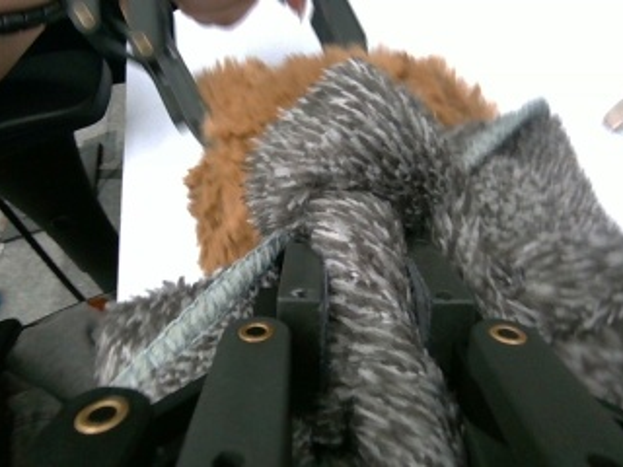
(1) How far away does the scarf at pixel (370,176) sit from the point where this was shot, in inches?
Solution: roughly 3.7 in
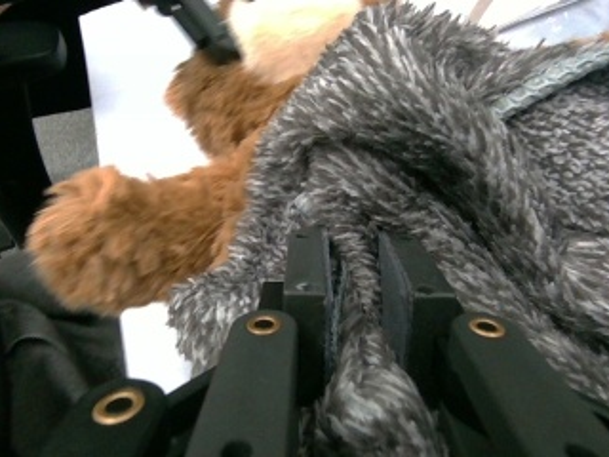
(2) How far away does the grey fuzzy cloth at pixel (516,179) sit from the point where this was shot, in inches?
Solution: roughly 3.8 in
